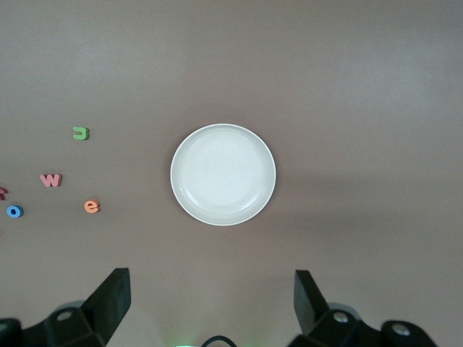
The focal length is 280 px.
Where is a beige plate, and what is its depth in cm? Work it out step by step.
Position in the image: (223, 173)
Edge pixels: (170, 174), (275, 174)
Span in the image = 275 - 170 = 105 px
Physical span ≈ 19.9 cm
Distance from the camera = focal length * physical span / span in the image = 280 * 19.9 / 105 = 53.1 cm
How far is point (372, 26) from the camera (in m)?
0.498
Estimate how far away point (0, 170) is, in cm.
53.4
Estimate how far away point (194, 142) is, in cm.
52.6
